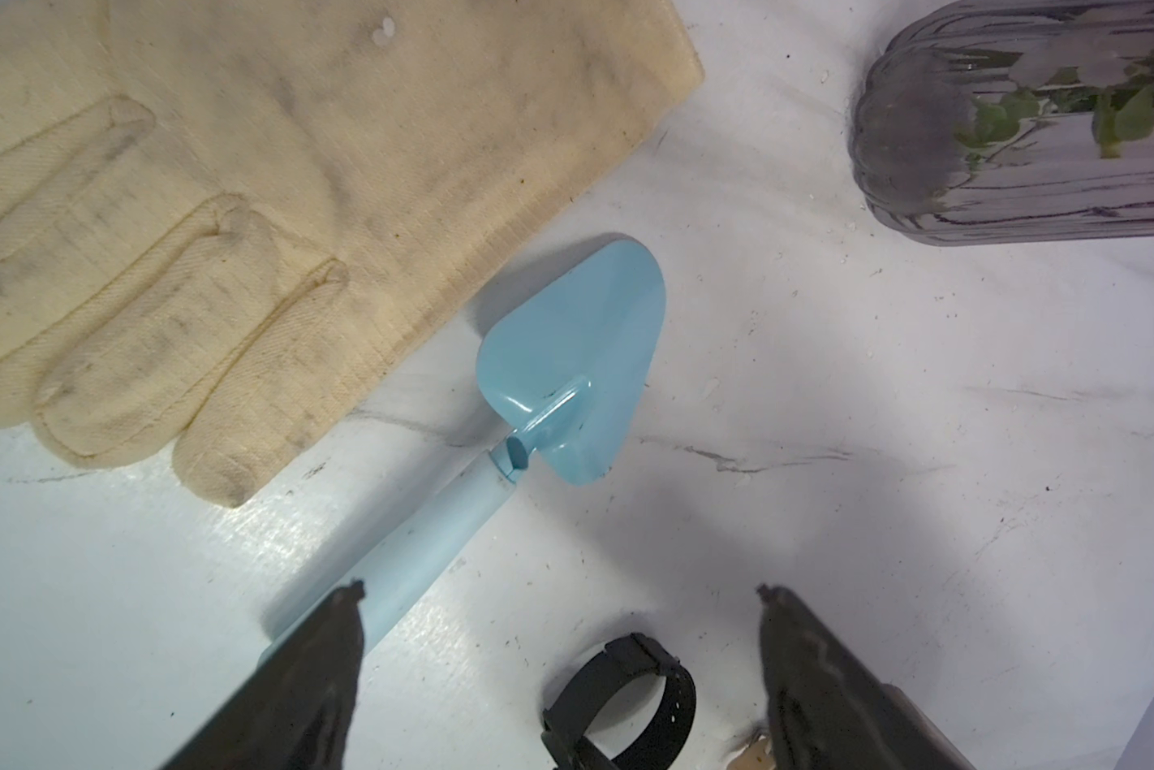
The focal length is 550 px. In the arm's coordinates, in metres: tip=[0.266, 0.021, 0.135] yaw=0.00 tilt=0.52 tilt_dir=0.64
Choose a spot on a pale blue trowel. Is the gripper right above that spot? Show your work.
Pale blue trowel: pixel (560, 369)
Going straight down, the gripper lands at: (434, 404)
Error right in the image ≈ 0.039 m
Error up in the image ≈ 0.014 m
Image right, in the arm's axes = (cos(yaw), sin(yaw)) = (cos(0.00), sin(0.00)) = (1.000, 0.000)
Image up, in the arm's axes = (-sin(yaw), cos(yaw)) = (0.000, 1.000)
Move = error right · image right + error up · image up = 0.039 · (1.000, 0.000) + 0.014 · (0.000, 1.000) = (0.039, 0.014) m
Goal = tip + move = (0.266, 0.021) + (0.039, 0.014) = (0.305, 0.035) m
Length of the move = √(0.039² + 0.014²) = 0.041 m
Lined up (within 0.02 m)? 0.041 ≥ 0.02, so no
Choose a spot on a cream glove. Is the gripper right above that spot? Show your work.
Cream glove: pixel (273, 108)
Going straight down, the gripper lands at: (434, 404)
Error right in the image ≈ -0.044 m
Error up in the image ≈ 0.093 m
Image right, in the arm's axes = (cos(yaw), sin(yaw)) = (cos(0.00), sin(0.00)) = (1.000, 0.000)
Image up, in the arm's axes = (-sin(yaw), cos(yaw)) = (0.000, 1.000)
Move = error right · image right + error up · image up = -0.044 · (1.000, 0.000) + 0.093 · (0.000, 1.000) = (-0.044, 0.093) m
Goal = tip + move = (0.266, 0.021) + (-0.044, 0.093) = (0.222, 0.114) m
Length of the move = √((-0.044)² + 0.093²) = 0.103 m
Lined up (within 0.02 m)? 0.103 ≥ 0.02, so no
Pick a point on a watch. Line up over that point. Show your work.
Watch: pixel (633, 705)
Going straight down, the gripper lands at: (434, 404)
Error right in the image ≈ 0.092 m
Error up in the image ≈ -0.161 m
Image right, in the arm's axes = (cos(yaw), sin(yaw)) = (cos(0.00), sin(0.00)) = (1.000, 0.000)
Image up, in the arm's axes = (-sin(yaw), cos(yaw)) = (0.000, 1.000)
Move = error right · image right + error up · image up = 0.092 · (1.000, 0.000) + (-0.161) · (0.000, 1.000) = (0.092, -0.161) m
Goal = tip + move = (0.266, 0.021) + (0.092, -0.161) = (0.358, -0.140) m
Length of the move = √(0.092² + (-0.161)²) = 0.185 m
Already lined up (within 0.02 m)? 0.185 ≥ 0.02, so no
